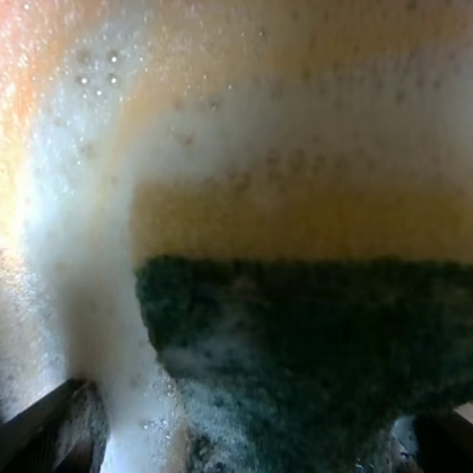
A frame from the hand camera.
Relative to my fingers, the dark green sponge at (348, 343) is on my right.
